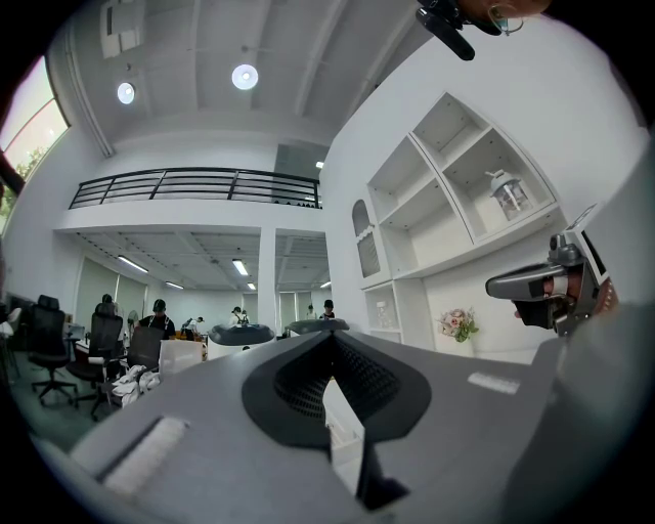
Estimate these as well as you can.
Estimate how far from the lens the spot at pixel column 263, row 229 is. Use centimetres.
197.8
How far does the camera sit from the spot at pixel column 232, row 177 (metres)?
2.218
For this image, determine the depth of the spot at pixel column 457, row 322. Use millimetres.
451
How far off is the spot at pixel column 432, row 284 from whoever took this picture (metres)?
0.751
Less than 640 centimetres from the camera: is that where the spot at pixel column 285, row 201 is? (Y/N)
Y
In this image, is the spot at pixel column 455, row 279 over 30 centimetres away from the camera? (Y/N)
Y
